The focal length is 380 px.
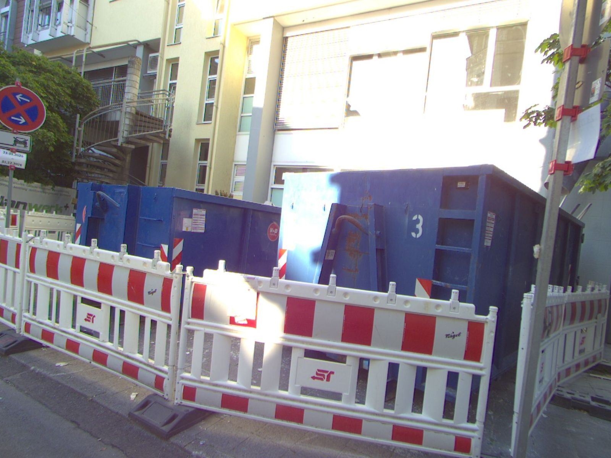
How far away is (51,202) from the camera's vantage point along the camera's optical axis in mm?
11311

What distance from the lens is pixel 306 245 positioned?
4319 millimetres

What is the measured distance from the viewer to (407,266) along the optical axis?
347cm

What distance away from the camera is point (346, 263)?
3946 millimetres

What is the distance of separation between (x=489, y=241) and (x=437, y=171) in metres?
7.24

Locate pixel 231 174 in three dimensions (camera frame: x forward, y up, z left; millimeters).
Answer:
(13092, 1826, 2591)

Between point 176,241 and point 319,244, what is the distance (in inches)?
69.8

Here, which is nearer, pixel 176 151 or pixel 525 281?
pixel 525 281

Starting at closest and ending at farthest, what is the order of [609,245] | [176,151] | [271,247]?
[271,247] → [609,245] → [176,151]

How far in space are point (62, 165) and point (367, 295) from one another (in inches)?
436

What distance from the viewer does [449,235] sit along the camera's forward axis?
11.2 ft

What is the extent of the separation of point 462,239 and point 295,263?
186 centimetres

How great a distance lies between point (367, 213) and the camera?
12.4 feet

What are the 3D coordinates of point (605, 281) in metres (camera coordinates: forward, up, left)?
(7.32, -0.97, -5.78)

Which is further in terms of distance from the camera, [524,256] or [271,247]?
[271,247]

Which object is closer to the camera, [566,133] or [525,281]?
[566,133]

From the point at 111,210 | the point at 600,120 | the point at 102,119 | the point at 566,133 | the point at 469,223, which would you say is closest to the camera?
the point at 600,120

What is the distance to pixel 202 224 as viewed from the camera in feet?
16.0

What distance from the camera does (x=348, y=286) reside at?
3893mm

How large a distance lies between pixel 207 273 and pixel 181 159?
9.04 meters

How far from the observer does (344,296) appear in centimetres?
389

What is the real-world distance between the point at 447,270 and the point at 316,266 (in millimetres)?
1396

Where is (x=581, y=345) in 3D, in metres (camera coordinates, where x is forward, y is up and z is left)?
(4.66, -1.39, -3.41)
